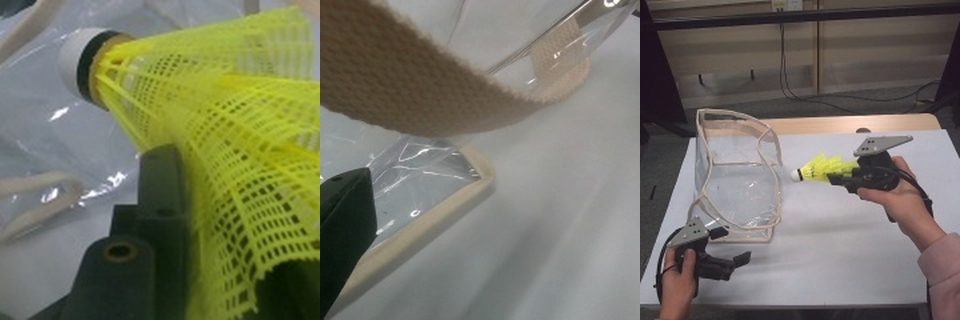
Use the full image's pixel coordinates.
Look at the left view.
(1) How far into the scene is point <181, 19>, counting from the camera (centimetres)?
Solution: 43.9 cm
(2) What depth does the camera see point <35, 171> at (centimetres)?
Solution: 32.8 cm
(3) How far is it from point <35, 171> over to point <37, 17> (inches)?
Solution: 6.8 in
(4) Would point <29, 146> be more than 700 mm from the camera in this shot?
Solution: no
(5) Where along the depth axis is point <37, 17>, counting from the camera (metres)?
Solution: 0.176 m
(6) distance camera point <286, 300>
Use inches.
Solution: 2.8 in
